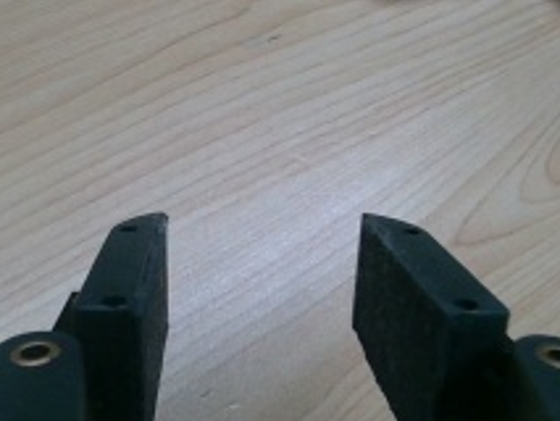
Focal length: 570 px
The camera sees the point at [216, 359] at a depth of 14.7 cm.
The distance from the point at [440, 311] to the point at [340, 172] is 11.8 cm.
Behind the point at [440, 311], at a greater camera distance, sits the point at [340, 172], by 11.5 cm.
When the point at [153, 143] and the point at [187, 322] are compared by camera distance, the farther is the point at [153, 143].
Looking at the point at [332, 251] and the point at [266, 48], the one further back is the point at [266, 48].
